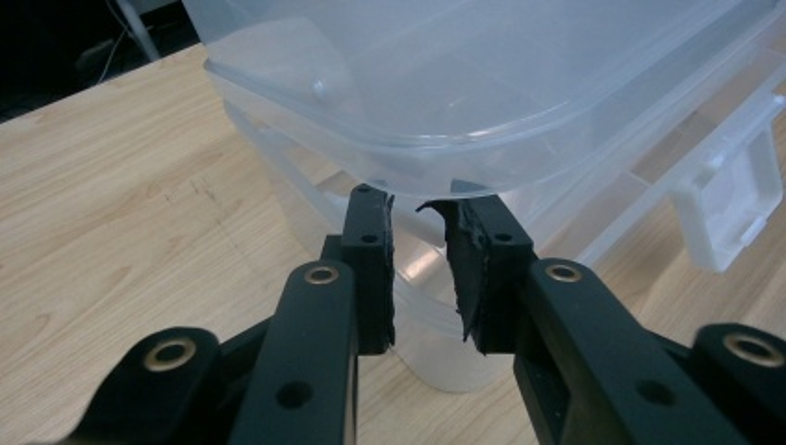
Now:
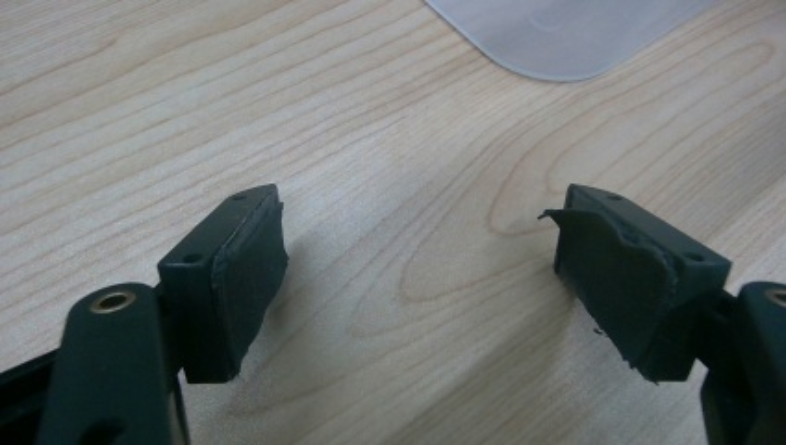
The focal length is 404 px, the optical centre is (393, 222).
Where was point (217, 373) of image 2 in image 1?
on the gripper
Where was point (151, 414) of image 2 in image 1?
on the gripper
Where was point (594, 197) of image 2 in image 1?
on the gripper
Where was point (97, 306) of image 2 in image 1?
on the gripper
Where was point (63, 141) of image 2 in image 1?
out of view
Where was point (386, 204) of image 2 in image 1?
out of view
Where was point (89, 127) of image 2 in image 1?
out of view
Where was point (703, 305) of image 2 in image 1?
on the gripper
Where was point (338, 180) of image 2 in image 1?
out of view
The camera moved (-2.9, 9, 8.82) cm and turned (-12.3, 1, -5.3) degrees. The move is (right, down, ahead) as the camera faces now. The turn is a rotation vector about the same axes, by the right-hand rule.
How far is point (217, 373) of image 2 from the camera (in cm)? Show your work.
Same point in image 1: it moves with the camera, so can't triangulate
Estimated depth ≈ 7.0 cm
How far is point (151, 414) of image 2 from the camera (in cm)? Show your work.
Same point in image 1: it moves with the camera, so can't triangulate
Estimated depth ≈ 4.6 cm
